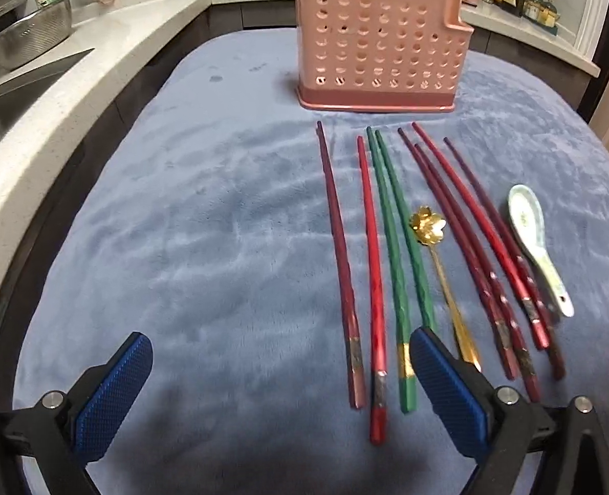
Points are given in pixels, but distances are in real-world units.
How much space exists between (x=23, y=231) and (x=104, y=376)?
24.0 centimetres

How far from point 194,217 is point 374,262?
13.1cm

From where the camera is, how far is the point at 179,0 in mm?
538

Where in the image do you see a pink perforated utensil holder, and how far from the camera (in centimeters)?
(381, 55), 26.2 centimeters

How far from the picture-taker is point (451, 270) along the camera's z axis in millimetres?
202

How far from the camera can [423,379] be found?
10.2cm

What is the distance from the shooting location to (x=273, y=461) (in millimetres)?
137

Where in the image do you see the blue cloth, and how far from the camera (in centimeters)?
[202,239], 20.9 centimeters

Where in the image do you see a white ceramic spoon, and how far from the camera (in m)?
[531,234], 0.212 m

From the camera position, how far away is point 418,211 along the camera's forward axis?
21.9cm

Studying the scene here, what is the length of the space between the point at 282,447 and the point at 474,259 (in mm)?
174

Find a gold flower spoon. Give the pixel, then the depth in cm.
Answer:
(429, 226), 21.2 cm

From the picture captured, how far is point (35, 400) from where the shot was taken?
0.439 ft

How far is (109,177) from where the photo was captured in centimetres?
25.5

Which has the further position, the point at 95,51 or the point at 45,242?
the point at 95,51

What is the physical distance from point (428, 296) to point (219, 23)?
86.0 cm

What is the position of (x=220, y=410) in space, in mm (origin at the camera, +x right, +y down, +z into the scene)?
(-44, 90, 152)

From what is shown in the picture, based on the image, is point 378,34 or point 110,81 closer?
point 378,34

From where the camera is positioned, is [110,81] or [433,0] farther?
[110,81]

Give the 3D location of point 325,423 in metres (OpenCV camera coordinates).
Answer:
(0.013, 0.094, 0.149)

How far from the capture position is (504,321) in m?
0.179
